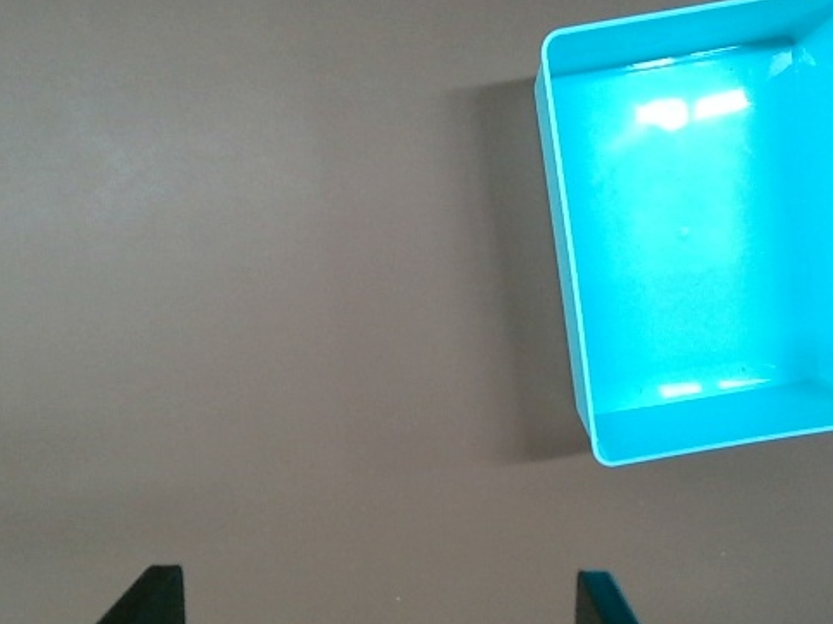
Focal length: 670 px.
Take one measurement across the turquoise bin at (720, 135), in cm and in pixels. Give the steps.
True span ≈ 32.6 cm
Edge pixels: (706, 4), (763, 439)
Apparent span = sqrt((763 - 706)^2 + (439 - 4)^2) = 439 px
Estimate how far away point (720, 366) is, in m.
0.608
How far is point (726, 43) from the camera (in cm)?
55.3
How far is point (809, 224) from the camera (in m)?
0.584
